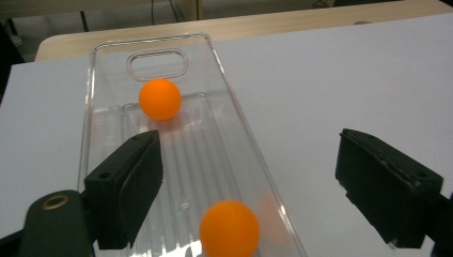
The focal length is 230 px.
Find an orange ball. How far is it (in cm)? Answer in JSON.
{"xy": [229, 227], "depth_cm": 14.5}
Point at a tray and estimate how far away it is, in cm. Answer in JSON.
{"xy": [216, 171], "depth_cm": 20.9}
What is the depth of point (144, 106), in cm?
21.4
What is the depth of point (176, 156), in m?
0.216
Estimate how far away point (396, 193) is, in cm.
6.4
